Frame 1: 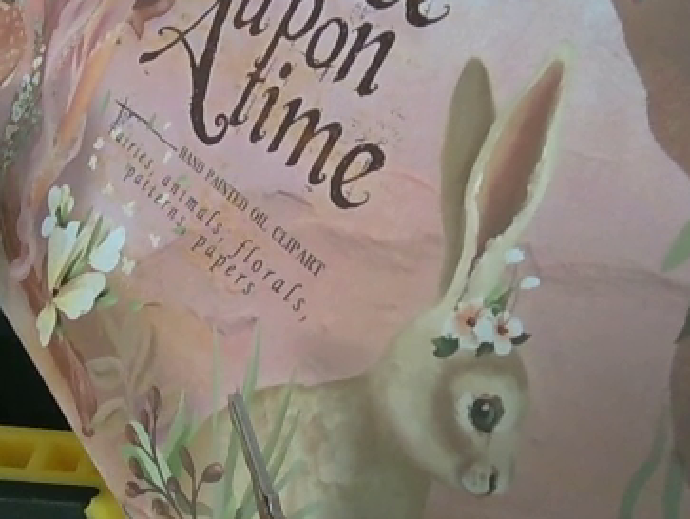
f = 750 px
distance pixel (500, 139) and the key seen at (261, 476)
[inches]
Around 2.2 inches
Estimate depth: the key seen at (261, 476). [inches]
Around 4.1 inches
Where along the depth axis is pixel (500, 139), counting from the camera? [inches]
Around 3.5 inches
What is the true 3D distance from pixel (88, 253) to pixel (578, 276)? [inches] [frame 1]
Around 3.9 inches
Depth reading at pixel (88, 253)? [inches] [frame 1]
Around 5.7 inches
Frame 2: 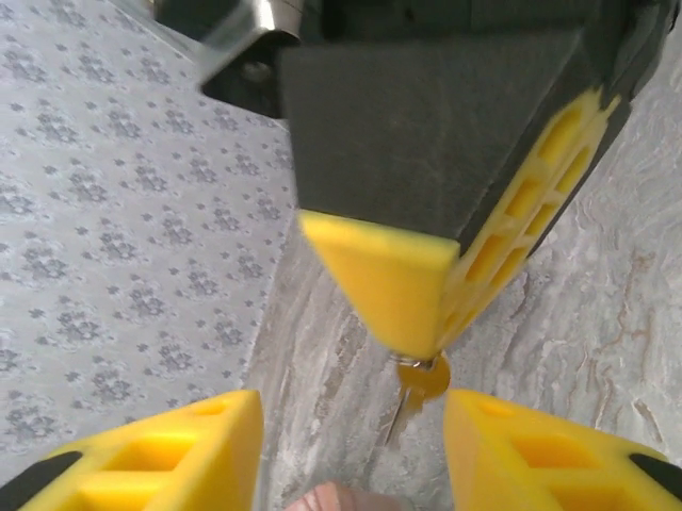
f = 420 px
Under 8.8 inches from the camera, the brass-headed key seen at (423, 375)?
Yes
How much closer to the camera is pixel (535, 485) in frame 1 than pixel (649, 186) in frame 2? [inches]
8.6 inches
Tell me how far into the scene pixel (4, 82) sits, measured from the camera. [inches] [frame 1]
Around 7.2 inches
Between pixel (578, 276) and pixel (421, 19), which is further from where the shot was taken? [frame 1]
Pixel (421, 19)
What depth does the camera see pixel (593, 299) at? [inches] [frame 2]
Around 11.5 inches
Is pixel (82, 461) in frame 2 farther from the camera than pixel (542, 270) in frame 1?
No
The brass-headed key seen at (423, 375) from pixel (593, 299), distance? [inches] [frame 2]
Around 9.6 inches
